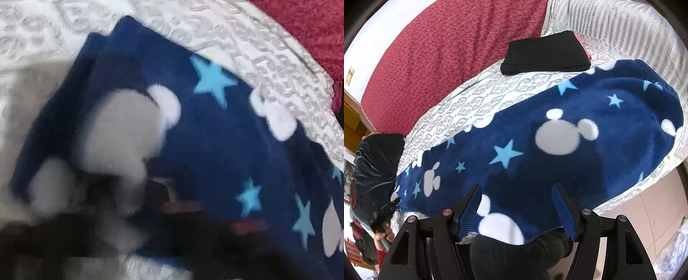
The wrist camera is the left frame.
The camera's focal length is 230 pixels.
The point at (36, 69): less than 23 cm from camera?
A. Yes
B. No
A. Yes

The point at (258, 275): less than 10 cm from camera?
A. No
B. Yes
B. Yes

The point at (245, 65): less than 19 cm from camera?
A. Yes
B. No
B. No

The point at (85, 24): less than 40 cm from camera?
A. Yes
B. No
A. Yes

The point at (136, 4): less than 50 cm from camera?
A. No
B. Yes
B. Yes

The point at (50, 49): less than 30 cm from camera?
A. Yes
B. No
A. Yes

